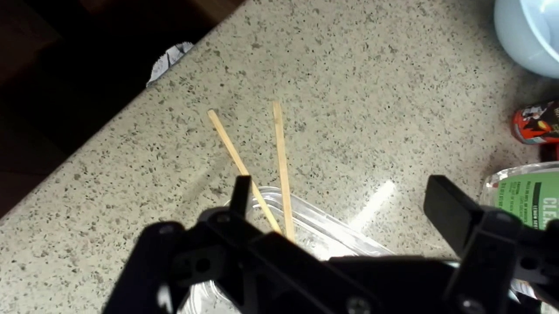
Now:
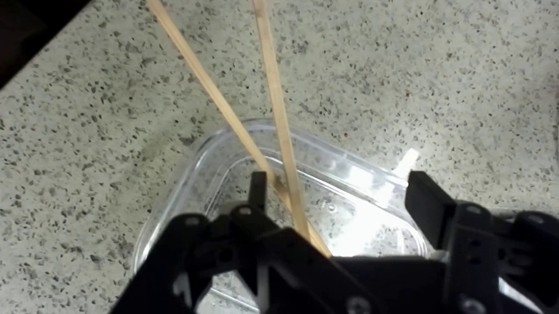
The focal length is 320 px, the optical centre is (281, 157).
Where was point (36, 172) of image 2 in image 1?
[107, 206]
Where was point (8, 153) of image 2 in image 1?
[88, 191]
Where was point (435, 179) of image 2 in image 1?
[389, 229]
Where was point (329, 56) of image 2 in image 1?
[320, 134]
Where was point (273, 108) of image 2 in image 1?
[277, 170]
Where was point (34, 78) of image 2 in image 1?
[111, 138]
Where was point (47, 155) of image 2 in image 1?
[116, 194]
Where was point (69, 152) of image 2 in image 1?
[131, 193]
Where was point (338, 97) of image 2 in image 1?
[324, 165]
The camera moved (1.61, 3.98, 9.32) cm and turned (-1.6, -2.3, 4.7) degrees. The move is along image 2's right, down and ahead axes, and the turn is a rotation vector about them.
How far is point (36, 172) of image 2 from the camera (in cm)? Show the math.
Same point in image 1: (107, 206)
Lens distortion: small
With the camera's turn undone = (107, 206) rotated by (1.6, 2.3, -4.7) degrees = (128, 209)
Parallax in x = 128 - 36 = 92 px
Pixels from centre = 128 - 281 = -153 px
Depth = (focal length × move right - pixels from centre × move ahead) / parallax = (320 × 1.61 - (-153) × 9.32) / 92 = (515.2 - (-1425.96)) / 92 = 1941.16 / 92 = 21.1 cm
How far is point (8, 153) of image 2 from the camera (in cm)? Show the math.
Same point in image 1: (88, 191)
Lens distortion: small
With the camera's turn undone = (88, 191) rotated by (1.6, 2.3, -4.7) degrees = (109, 196)
Parallax in x = 109 - 8 = 101 px
Pixels from centre = 109 - 281 = -172 px
Depth = (focal length × move right - pixels from centre × move ahead) / parallax = (320 × 1.61 - (-172) × 9.32) / 101 = (515.2 - (-1603.04)) / 101 = 2118.24 / 101 = 21.0 cm
